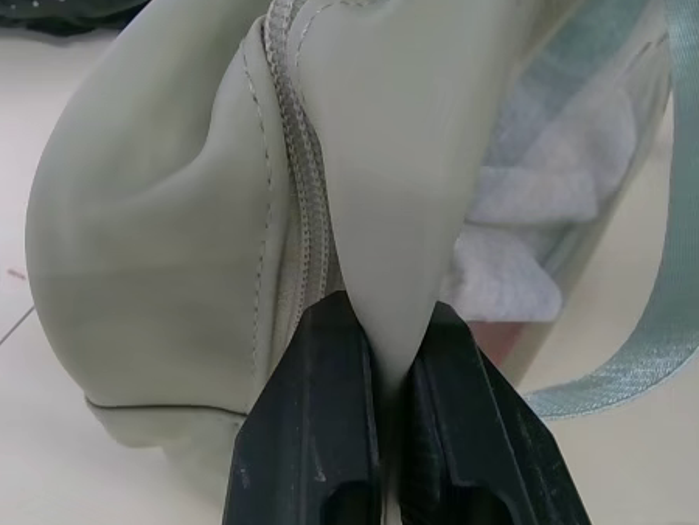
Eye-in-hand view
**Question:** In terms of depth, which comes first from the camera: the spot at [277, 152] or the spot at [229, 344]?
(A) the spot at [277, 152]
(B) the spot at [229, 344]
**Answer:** (A)

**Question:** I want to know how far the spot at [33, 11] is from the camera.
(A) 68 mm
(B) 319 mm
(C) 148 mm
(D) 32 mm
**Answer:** (B)

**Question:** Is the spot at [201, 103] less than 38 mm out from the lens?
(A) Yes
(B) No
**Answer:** (B)

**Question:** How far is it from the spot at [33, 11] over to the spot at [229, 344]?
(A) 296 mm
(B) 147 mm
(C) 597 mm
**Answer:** (A)

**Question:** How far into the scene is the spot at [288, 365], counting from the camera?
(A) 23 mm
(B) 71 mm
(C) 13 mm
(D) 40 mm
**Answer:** (B)

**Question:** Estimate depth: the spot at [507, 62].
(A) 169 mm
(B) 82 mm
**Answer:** (B)

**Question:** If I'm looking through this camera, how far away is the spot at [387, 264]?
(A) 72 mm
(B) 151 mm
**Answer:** (A)

